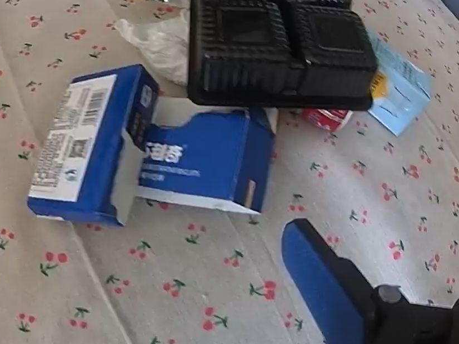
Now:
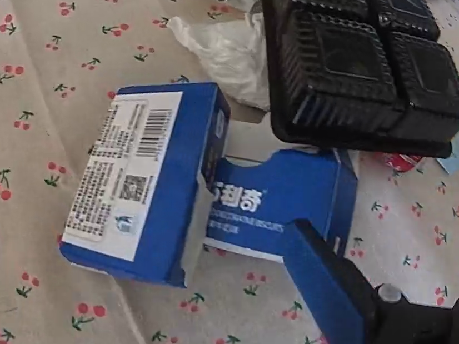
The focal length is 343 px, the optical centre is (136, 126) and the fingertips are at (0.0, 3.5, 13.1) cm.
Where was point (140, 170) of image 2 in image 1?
[83, 135]
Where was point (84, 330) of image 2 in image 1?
[51, 275]
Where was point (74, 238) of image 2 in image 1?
[37, 192]
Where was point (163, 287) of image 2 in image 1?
[108, 230]
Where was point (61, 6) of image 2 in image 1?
[31, 20]
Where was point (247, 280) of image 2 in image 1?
[188, 230]
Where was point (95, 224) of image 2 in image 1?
[51, 179]
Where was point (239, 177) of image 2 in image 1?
[165, 137]
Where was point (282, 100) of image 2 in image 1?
[195, 72]
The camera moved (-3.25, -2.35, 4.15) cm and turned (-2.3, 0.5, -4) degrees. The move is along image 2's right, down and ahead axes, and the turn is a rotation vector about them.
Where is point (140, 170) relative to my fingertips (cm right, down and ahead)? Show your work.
Same point in image 1: (83, 135)
Lens distortion: small
Without the rotation = (83, 135) rotated by (2.3, -0.5, 4) degrees = (80, 117)
Disparity in x = 80 - 140 = -60 px
Pixels from centre = 80 - 136 = -56 px
Depth = (focal length × move right - pixels from centre × move ahead) / disparity = (343 × (-3.25) - (-56) × 4.15) / (-60) = (-1114.75 - (-232.4)) / (-60) = -882.35 / (-60) = 14.7 cm
Right of the camera = (x - centre x) × depth / focal length = (140 - 136) × 14.7 / 343 = 0.2 cm
Down from the camera = (y - centre y) × depth / focal length = (170 - 126) × 14.7 / 343 = 1.9 cm
Offset = (right, down, depth) - fingertips = (0.2, 1.9, 14.7) - (0.0, 3.5, 13.1) = (0.2, -1.6, 1.6) cm
Between the fingers? no
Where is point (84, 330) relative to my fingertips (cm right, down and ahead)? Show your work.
Same point in image 1: (51, 275)
Lens distortion: too large to triangulate
Depth by eye ≈ 14.4 cm
Right of the camera ≈ -2.5 cm
Down from the camera ≈ 9.9 cm
Offset = (right, down, depth) - fingertips = (-2.5, 9.9, 14.4) - (0.0, 3.5, 13.1) = (-2.5, 6.4, 1.3) cm
Between the fingers? no
